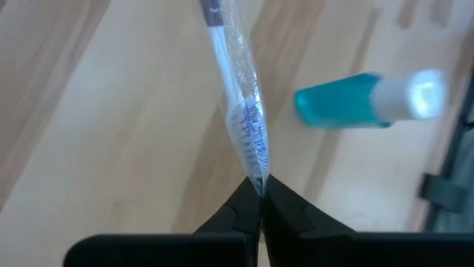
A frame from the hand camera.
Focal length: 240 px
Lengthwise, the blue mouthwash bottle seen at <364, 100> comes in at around 9.1 cm.
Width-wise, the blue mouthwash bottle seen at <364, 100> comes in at 2.8 cm.
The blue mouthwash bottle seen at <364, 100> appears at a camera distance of 12.6 cm.
